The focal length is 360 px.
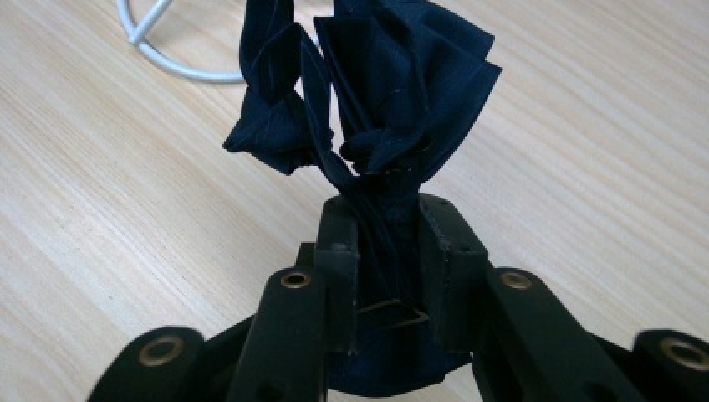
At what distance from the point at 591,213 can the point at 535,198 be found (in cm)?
3.0

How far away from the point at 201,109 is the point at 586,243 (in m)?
0.217

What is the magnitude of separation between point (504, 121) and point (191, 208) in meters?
0.175

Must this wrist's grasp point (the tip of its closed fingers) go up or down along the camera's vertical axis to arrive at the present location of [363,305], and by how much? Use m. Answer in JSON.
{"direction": "down", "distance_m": 0.020}

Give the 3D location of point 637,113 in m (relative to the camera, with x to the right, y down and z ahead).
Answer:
(0.162, -0.050, 0.206)

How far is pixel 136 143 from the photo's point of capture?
19.6 centimetres

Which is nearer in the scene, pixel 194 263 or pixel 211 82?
pixel 194 263

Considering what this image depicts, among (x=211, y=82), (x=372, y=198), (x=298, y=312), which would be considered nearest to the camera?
(x=298, y=312)

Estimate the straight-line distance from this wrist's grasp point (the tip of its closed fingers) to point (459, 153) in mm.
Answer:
103

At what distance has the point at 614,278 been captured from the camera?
0.182 m

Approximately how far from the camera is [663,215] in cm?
19.2

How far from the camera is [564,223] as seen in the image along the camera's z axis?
0.189 metres

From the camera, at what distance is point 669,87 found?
0.210 meters

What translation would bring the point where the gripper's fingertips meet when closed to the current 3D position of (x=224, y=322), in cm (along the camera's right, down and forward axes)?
(-7.1, 5.2, 6.1)

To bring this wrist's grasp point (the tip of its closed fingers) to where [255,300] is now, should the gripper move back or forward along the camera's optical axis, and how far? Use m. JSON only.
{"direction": "forward", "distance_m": 0.064}

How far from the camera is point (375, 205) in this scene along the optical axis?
93 millimetres

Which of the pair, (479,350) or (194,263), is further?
(194,263)

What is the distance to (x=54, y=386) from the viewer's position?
166mm

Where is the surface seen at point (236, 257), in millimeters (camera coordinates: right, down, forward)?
(-59, 28, 182)

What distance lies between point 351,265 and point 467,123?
44mm

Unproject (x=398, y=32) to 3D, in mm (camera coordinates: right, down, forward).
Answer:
(10, -38, 82)

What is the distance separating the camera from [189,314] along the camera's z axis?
0.174 metres

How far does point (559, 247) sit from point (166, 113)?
22.2 cm

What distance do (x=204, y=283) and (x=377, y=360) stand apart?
118mm

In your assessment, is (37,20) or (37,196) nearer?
(37,196)

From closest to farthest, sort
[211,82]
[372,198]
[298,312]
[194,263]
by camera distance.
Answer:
[298,312] → [372,198] → [194,263] → [211,82]

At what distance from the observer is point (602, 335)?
0.175 meters
